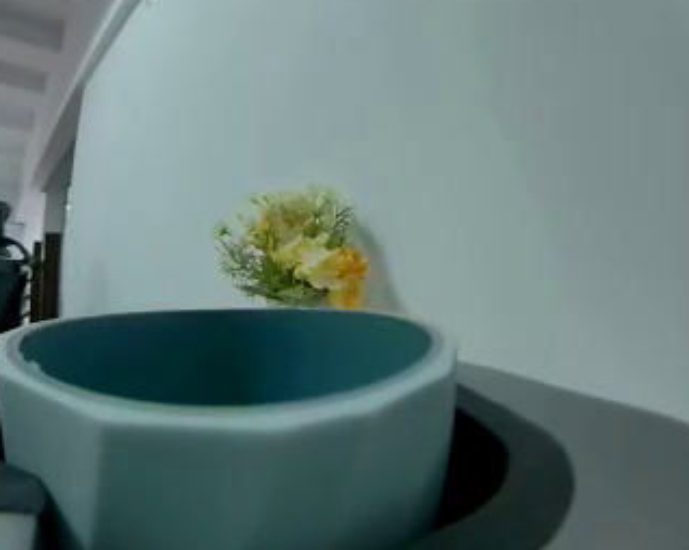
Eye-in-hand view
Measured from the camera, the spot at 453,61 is 32.4 cm away.
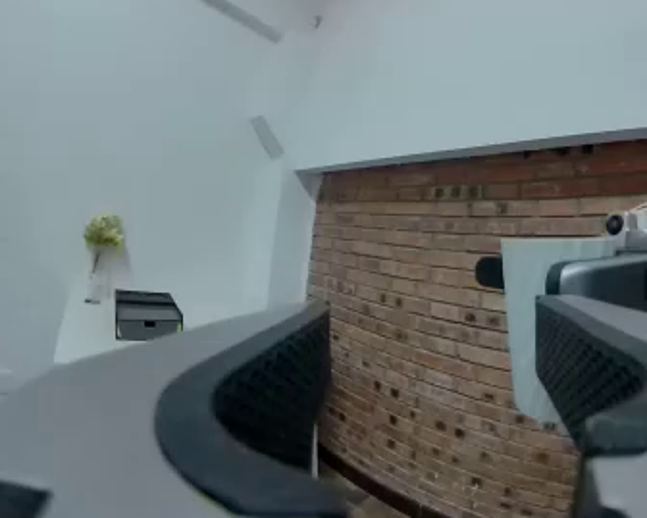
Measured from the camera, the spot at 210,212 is 141.8 cm away.
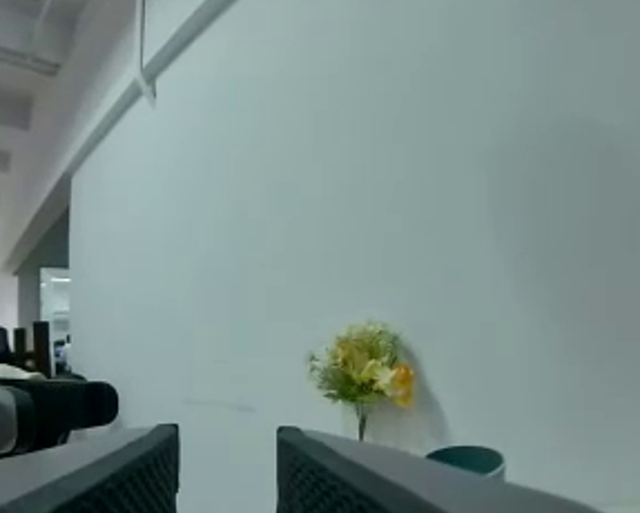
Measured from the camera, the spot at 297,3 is 77.8 cm away.
